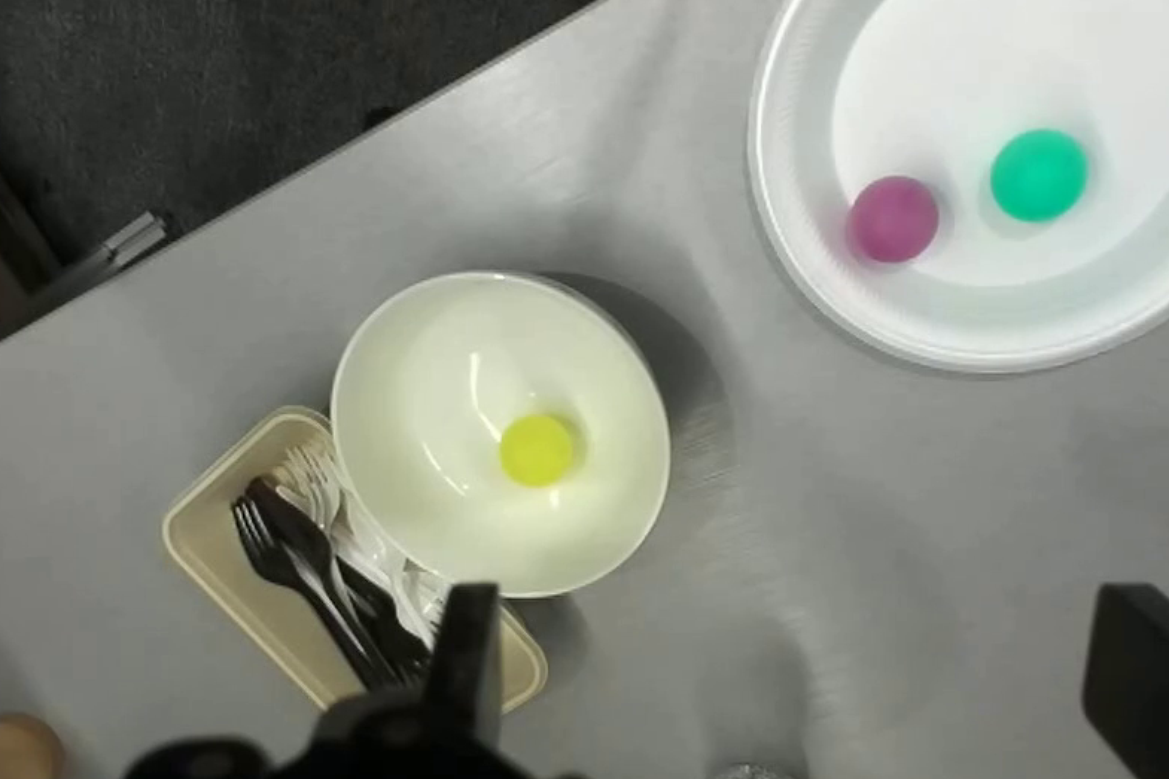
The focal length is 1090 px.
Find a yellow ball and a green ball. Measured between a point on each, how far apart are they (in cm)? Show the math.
Yellow ball: pixel (536, 450), depth: about 58.4 cm
Green ball: pixel (1038, 176), depth: about 47.2 cm
Offset across the image: about 24.9 cm
Depth offset = 58.4 - 47.2 = 11.2 cm
Total distance = sqrt(offset across the image^2 + depth offset^2) = sqrt(24.9^2 + 11.2^2) = 27.3 cm
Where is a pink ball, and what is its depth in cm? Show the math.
Position in the image: (894, 219)
Opposite edges: (848, 219), (938, 219)
Size in the image = 938 - 848 = 90 px
Actual size: about 4.0 cm
Distance from the camera = focal length * actual size / size in the image = 1090 * 4.0 / 90 = 48.4 cm
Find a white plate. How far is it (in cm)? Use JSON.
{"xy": [961, 338], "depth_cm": 52.7}
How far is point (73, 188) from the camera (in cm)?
152.3
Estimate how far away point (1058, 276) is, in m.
0.516
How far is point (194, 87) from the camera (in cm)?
142.3
